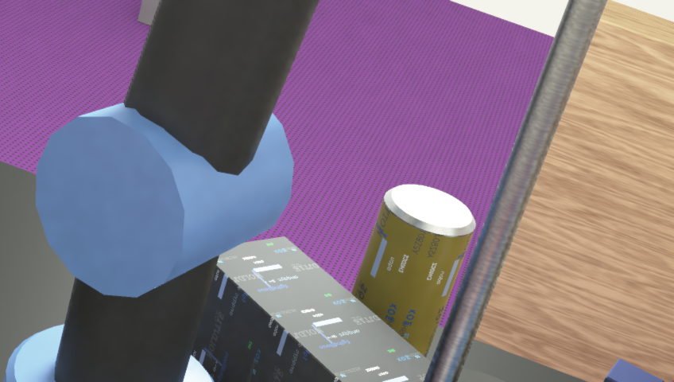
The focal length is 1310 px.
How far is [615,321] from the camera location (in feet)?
8.677

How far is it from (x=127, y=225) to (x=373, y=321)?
22.4 centimetres

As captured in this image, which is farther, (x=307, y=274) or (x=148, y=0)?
(x=148, y=0)

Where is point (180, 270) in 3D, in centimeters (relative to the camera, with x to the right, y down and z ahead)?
(-8.0, 4.0, 67.0)

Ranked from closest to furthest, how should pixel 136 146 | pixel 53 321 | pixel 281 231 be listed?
pixel 136 146
pixel 53 321
pixel 281 231

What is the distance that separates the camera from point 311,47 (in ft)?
14.000

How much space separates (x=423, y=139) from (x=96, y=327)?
3149mm

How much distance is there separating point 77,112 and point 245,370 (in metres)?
2.584

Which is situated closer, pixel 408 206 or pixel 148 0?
pixel 408 206

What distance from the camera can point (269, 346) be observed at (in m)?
0.809

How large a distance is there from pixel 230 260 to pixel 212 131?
0.209m

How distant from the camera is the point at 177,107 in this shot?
2.139 ft

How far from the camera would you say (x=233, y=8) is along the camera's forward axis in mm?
625

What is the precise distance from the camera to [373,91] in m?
4.074

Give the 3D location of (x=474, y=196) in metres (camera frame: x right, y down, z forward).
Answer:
(0.374, 0.016, 3.569)

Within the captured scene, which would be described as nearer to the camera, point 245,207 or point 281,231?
point 245,207

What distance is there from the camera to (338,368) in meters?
0.776

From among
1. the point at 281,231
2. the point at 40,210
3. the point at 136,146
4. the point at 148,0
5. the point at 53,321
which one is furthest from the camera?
the point at 148,0

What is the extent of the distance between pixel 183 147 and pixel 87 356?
144 millimetres

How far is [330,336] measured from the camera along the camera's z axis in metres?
0.806

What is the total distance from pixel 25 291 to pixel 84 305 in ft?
0.602

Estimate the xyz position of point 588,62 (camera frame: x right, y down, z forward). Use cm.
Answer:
(47.3, -24.1, 246.4)

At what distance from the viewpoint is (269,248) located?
0.882 meters
